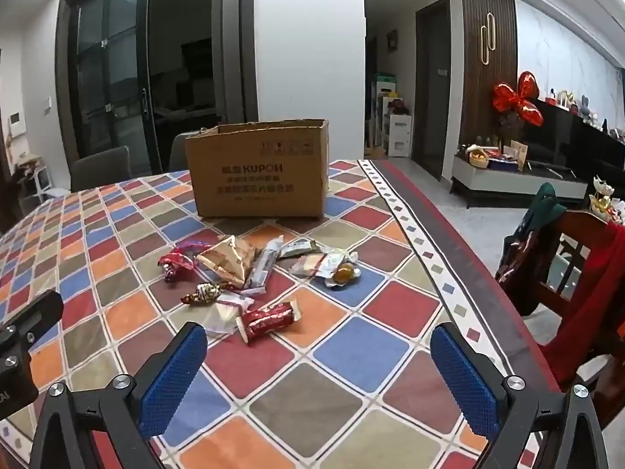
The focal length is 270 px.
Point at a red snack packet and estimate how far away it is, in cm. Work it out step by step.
Position in the image: (254, 323)
Edge pixels: (239, 331), (297, 305)
Size in pixels = sqrt((297 - 239)^2 + (331 - 305)^2) = 64 px
Physical size ≈ 6.3 cm
Depth = focal length * physical size / size in pixels = 270 * 6.3 / 64 = 26.6 cm
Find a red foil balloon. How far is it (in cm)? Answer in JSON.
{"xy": [505, 99], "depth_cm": 180.0}
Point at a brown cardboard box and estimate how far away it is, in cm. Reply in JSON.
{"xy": [249, 169], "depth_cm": 40.9}
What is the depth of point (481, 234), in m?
1.770
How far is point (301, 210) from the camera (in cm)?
44.2
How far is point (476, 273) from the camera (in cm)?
31.7
